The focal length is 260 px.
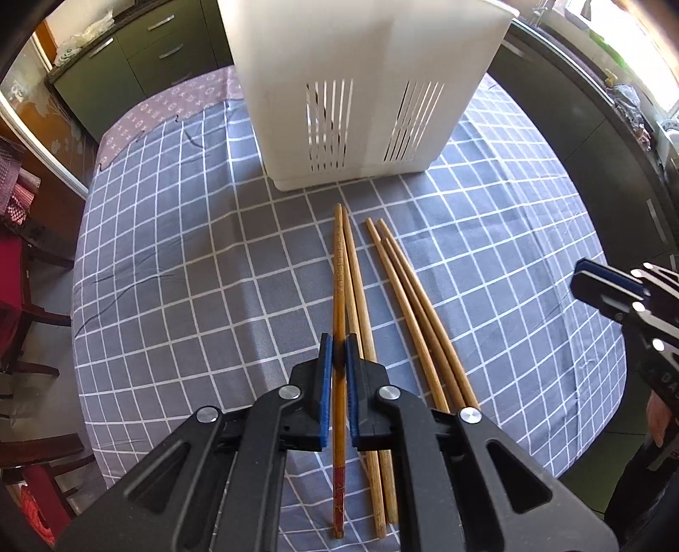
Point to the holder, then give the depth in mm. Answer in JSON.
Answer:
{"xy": [339, 63], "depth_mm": 90}

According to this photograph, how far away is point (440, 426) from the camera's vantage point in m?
0.068

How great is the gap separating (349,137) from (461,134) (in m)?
0.158

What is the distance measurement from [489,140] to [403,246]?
0.181m

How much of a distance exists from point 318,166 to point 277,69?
0.085 m

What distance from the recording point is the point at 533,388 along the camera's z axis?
157 mm

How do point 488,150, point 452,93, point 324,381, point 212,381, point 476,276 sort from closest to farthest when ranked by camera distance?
point 324,381 → point 452,93 → point 212,381 → point 476,276 → point 488,150

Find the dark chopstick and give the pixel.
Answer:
(338,276)

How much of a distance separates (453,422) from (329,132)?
15.5 centimetres

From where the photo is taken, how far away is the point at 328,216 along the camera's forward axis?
0.187 meters

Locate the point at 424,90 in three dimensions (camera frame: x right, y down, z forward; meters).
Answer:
(0.049, -0.104, 0.112)

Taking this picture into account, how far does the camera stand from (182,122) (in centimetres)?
21.6

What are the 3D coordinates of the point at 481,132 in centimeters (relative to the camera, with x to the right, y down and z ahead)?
(16.1, -16.3, 22.6)

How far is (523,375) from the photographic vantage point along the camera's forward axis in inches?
6.28

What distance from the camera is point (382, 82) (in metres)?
0.104

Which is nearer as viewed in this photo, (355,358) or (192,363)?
(355,358)

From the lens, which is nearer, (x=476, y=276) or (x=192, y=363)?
(x=192, y=363)

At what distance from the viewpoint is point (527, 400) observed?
0.154 meters

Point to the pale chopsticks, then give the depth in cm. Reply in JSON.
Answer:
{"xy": [407, 308], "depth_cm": 16.8}

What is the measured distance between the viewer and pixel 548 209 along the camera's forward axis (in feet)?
0.671

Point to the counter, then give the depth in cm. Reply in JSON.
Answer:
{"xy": [191, 254], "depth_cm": 17.5}
